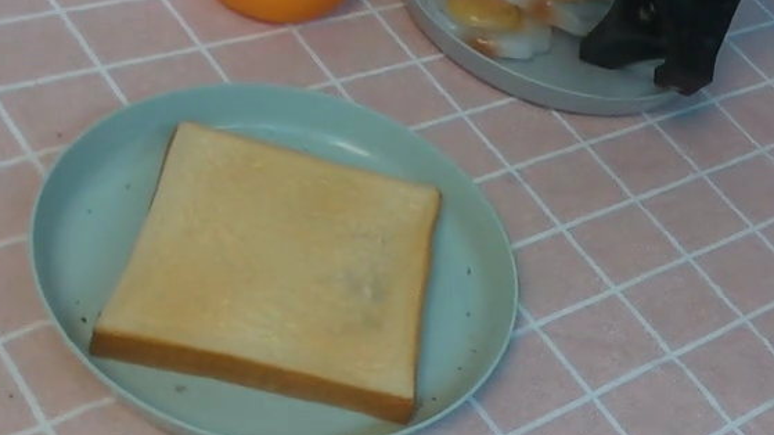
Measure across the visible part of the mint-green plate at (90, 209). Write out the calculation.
Physical span ≈ 20.2 cm
Opposite edges: (33, 271), (515, 271)
Span in the image = 515 - 33 = 482 px
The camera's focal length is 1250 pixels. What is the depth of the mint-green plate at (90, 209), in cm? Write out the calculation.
Distance = focal length · physical span / span in the image = 1250 · 20.2 / 482 = 52.4 cm
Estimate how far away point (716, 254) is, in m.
0.66
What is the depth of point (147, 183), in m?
0.54
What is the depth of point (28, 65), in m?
0.58
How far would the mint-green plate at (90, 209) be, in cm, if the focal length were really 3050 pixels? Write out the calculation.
Distance = focal length · physical span / span in the image = 3050 · 20.2 / 482 = 127.8 cm
